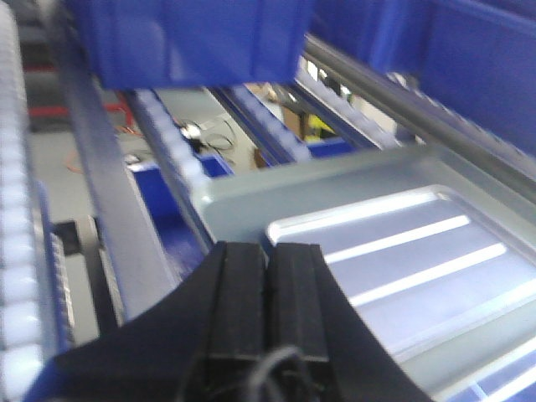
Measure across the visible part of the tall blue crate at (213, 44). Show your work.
Real size ≈ 30.8 cm
Edge pixels: (83, 44), (302, 44)
Size in pixels = 302 - 83 = 219 px
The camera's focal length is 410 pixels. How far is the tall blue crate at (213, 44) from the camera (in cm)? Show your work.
Distance = focal length × real size / size in pixels = 410 × 30.8 / 219 = 57.7 cm
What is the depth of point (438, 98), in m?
0.72
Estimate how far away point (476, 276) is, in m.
0.37
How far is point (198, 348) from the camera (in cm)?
7.0
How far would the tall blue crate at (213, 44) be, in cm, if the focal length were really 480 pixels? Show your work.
Distance = focal length × real size / size in pixels = 480 × 30.8 / 219 = 67.5 cm
